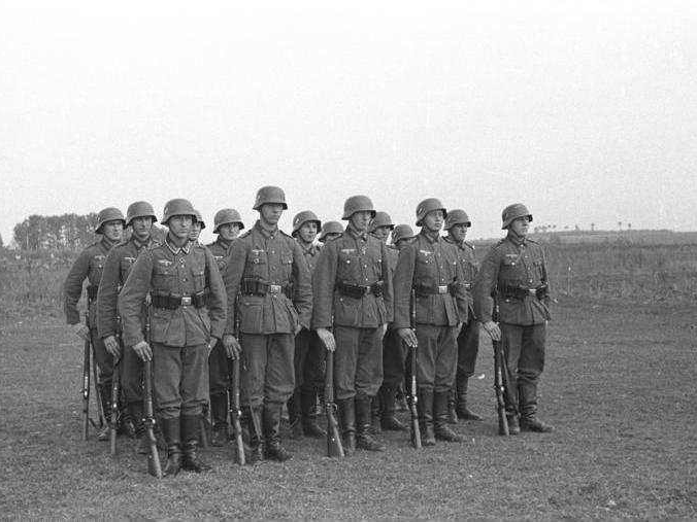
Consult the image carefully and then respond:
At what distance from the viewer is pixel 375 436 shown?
27.9ft

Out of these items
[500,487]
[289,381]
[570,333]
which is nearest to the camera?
[500,487]

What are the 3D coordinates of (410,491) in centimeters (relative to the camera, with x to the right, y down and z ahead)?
(50, 185, 618)

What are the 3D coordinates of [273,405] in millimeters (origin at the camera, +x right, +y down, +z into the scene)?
(-712, 1377, 7353)

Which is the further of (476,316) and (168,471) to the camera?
(476,316)

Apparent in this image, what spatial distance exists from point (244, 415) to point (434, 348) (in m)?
2.13

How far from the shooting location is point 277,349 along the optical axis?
752 cm

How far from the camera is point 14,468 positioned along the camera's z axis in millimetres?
7120

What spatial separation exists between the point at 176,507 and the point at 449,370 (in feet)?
11.4

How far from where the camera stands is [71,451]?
25.7 ft

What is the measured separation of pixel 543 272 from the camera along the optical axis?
8817 mm

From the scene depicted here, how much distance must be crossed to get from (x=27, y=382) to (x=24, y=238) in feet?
150

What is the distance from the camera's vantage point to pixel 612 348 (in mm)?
15017

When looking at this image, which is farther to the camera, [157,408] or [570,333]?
[570,333]

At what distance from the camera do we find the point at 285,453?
288 inches

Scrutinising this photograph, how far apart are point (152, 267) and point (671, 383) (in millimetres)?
7794

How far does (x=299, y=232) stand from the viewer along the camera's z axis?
9.74 m

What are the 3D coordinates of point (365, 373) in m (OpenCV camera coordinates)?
(0.18, 1.16, 7.95)

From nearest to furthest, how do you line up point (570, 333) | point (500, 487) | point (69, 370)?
point (500, 487) → point (69, 370) → point (570, 333)

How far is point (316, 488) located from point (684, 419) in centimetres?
477

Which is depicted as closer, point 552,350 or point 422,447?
point 422,447

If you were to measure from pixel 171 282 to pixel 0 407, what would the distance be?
15.7 ft

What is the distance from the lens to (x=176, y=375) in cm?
698
